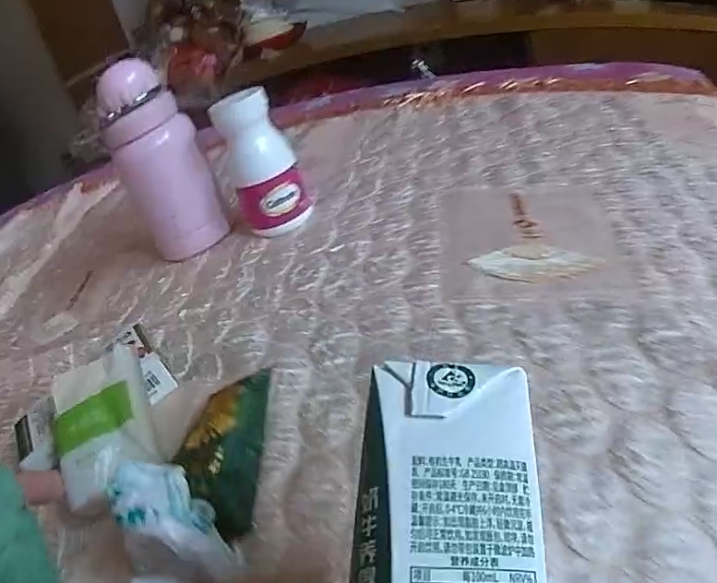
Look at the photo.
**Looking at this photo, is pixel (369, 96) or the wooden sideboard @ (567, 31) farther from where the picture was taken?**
the wooden sideboard @ (567, 31)

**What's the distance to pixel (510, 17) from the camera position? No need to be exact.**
~121 cm

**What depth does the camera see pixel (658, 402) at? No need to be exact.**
~21 cm

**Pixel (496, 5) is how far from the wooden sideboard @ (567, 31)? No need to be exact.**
~25 cm

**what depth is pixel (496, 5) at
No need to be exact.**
~133 cm

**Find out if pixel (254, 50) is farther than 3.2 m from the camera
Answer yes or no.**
no

